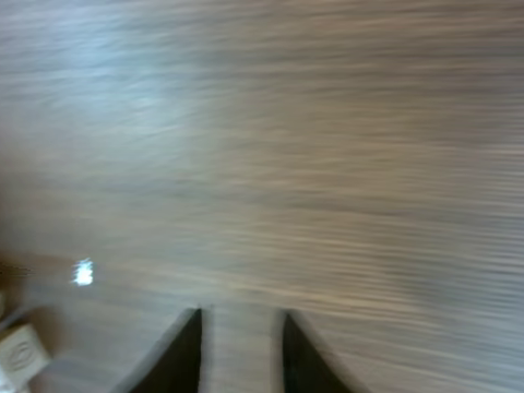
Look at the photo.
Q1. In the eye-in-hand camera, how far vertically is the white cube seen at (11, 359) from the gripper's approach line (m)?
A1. down 0.105 m

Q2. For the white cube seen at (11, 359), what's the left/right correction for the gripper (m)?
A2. left 0.139 m

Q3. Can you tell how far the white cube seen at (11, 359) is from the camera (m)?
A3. roughly 0.210 m

